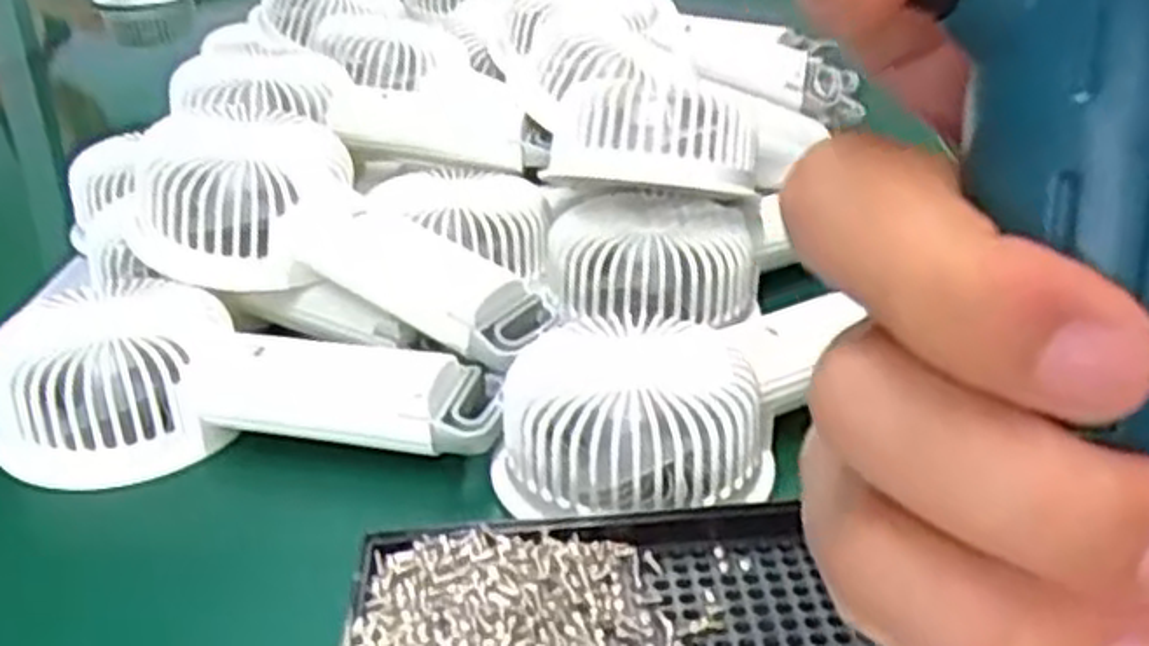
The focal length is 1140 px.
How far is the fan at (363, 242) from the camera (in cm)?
43.4
